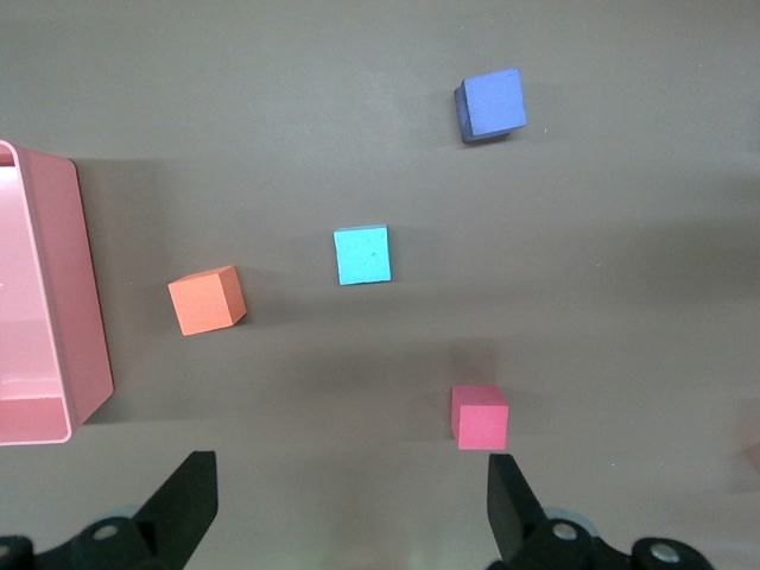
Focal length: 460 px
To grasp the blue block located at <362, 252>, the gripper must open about 2.2 in.
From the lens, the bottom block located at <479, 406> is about 21.7 in away.
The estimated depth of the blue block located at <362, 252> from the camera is 20.1 in.
